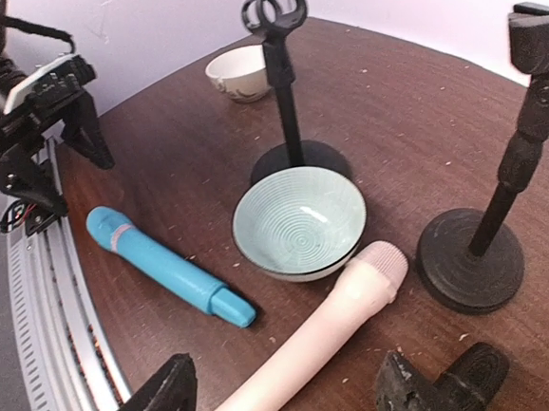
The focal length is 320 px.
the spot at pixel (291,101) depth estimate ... 0.283 m
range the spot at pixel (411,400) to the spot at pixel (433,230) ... 0.238 m
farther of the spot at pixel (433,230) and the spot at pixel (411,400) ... The spot at pixel (433,230)
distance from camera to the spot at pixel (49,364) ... 0.261 m
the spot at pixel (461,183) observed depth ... 0.319 m
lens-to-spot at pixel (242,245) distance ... 0.258 m
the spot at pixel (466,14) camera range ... 0.454 m
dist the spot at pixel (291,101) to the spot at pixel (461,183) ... 0.210 m
